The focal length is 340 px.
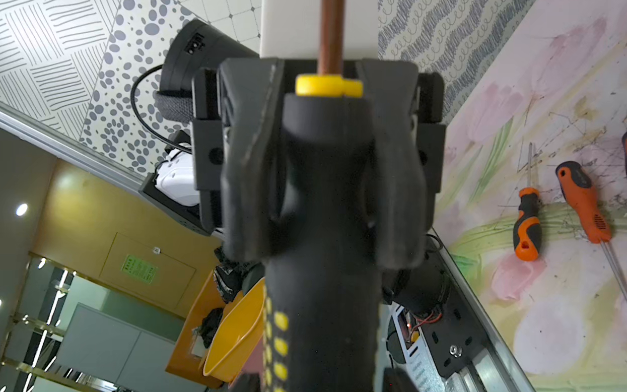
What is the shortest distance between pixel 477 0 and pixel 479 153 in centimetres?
27.3

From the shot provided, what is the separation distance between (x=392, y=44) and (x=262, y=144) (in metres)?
0.620

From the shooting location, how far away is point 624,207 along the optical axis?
29.6 centimetres

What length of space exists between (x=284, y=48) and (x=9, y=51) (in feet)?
2.415

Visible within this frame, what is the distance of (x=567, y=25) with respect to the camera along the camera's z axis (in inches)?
18.04

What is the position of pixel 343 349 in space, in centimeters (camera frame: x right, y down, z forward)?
(0.6, 3.0, 7.2)

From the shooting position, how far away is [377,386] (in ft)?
1.544

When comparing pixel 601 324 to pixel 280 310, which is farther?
pixel 601 324

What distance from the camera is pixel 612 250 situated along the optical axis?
290 mm

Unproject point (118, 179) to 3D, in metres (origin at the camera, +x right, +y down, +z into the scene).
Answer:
(-0.409, -0.032, 0.713)

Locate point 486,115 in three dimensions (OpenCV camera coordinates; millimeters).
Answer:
(278, -121, 538)

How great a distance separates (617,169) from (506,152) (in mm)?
150

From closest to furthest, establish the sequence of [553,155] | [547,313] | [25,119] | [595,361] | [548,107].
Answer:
[595,361]
[547,313]
[553,155]
[548,107]
[25,119]

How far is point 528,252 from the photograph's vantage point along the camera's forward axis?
0.340 meters

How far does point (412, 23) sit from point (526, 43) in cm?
18.6

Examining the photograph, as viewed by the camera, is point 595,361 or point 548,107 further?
point 548,107

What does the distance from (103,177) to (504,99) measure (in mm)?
766

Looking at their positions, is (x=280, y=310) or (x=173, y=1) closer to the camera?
(x=280, y=310)

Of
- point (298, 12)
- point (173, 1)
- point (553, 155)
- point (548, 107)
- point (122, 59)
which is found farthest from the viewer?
point (122, 59)

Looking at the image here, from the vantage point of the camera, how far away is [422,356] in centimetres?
42.7

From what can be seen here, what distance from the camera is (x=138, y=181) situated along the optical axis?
719 millimetres

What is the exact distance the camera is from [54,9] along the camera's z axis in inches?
22.91

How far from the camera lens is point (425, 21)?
0.600m
